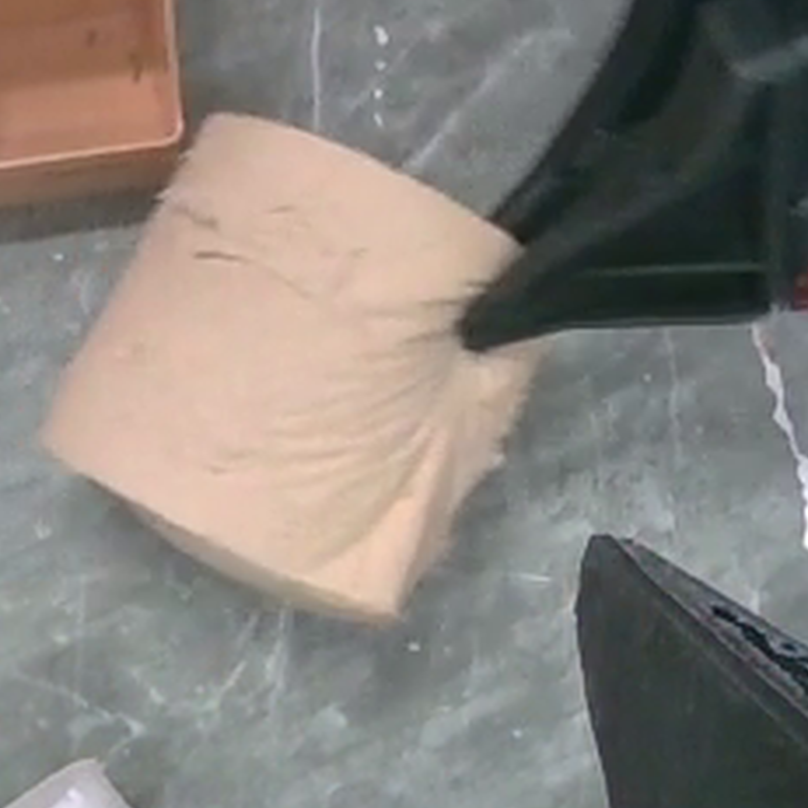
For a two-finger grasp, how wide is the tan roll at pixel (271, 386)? 11.2 centimeters
